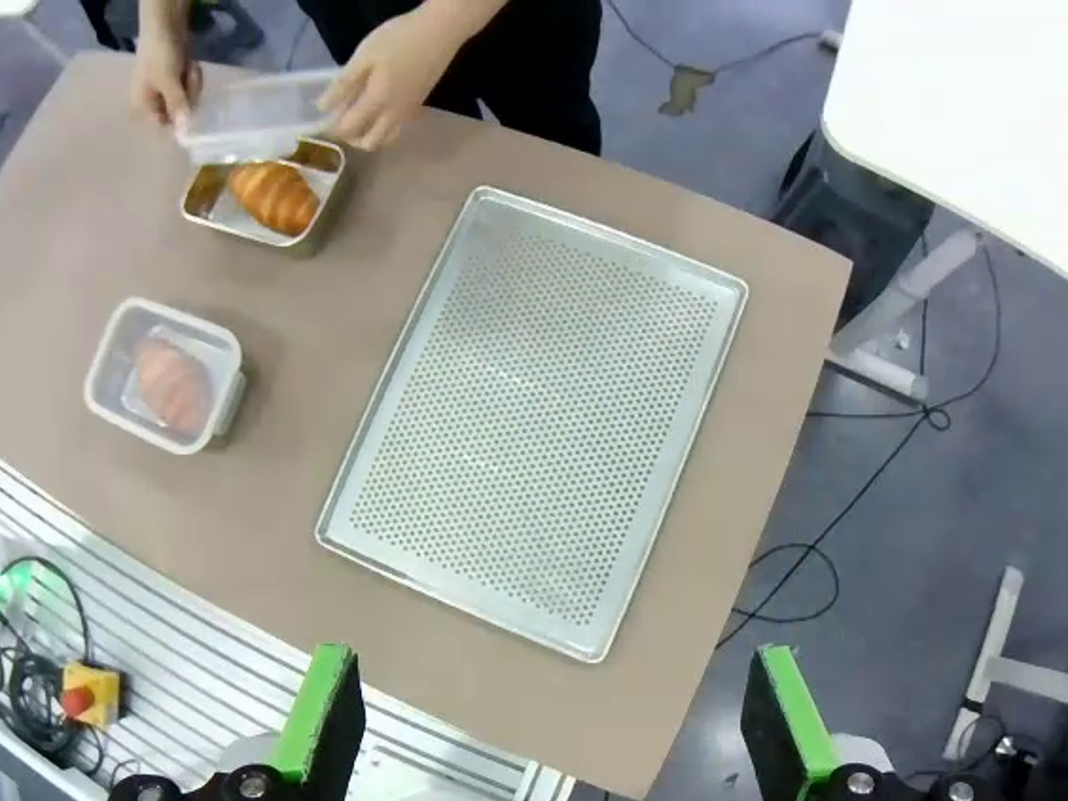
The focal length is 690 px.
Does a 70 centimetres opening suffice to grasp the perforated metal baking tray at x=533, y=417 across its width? yes
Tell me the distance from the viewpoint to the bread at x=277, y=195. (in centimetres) 66.2 centimetres
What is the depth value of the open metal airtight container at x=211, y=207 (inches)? 27.8 inches
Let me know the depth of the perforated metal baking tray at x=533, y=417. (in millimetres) 663 millimetres
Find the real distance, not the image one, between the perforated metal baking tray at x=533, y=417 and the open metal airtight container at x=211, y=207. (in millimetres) 468 millimetres
